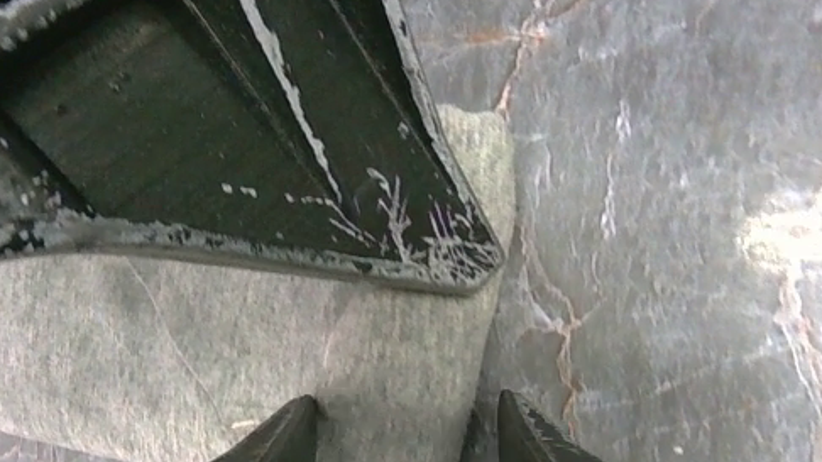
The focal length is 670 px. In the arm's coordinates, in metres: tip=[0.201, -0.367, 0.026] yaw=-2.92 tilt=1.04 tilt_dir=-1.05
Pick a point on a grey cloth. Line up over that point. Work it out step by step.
Grey cloth: at (141, 361)
Where the gripper would land: (410, 412)
Offset right in the image ≈ -0.094 m
Offset up in the image ≈ 0.014 m
Image right, in the arm's axes = (cos(yaw), sin(yaw)) = (cos(-2.92), sin(-2.92)) = (-0.976, -0.220)
Image up, in the arm's axes = (-sin(yaw), cos(yaw)) = (0.220, -0.976)
Move = offset right × image right + offset up × image up = -0.094 × (-0.976, -0.220) + 0.014 × (0.220, -0.976) = (0.095, 0.007) m
New position = tip + move = (0.201, -0.367) + (0.095, 0.007) = (0.296, -0.360) m
Distance to move = √(0.095² + 0.007²) = 0.095 m
Lined up already (within 0.02 m)? 0.095 ≥ 0.02, so no
